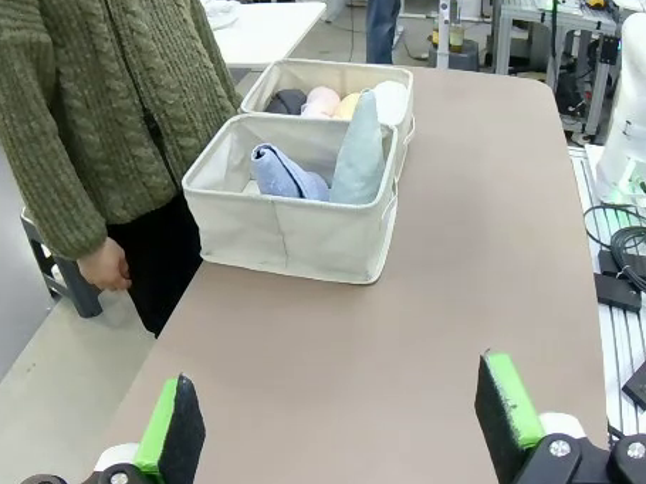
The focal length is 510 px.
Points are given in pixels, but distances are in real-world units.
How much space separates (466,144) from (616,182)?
1.396 feet

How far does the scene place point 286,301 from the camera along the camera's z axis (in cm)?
70.6

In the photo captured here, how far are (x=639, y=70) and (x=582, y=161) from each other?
32.7 cm

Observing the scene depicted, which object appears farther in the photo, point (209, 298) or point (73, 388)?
point (73, 388)

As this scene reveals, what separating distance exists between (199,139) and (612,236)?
34.91 inches

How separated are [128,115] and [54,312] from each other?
1364 mm

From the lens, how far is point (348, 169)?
69.5 cm

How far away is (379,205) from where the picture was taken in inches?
25.60

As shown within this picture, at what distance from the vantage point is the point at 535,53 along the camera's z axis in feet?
9.366

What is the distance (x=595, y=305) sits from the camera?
729 mm

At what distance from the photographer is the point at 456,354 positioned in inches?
26.00

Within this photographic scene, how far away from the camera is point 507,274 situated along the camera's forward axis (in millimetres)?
772

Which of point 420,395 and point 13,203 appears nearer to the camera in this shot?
point 420,395

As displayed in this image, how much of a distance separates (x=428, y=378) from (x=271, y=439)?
211 millimetres

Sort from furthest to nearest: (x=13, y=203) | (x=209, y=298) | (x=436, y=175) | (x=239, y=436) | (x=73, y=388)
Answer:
1. (x=13, y=203)
2. (x=73, y=388)
3. (x=436, y=175)
4. (x=209, y=298)
5. (x=239, y=436)

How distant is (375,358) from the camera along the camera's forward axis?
25.46 inches

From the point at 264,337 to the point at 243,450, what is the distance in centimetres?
16.2

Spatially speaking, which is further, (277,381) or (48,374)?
(48,374)

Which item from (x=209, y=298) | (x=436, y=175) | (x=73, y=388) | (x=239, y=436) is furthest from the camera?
(x=73, y=388)

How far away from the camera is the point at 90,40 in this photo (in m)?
0.582

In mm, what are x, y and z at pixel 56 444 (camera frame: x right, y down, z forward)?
(-807, 632, 1350)

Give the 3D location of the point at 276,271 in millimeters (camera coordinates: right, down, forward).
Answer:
(-67, 43, 742)

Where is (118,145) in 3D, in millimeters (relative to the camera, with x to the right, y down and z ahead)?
(-283, -135, 668)
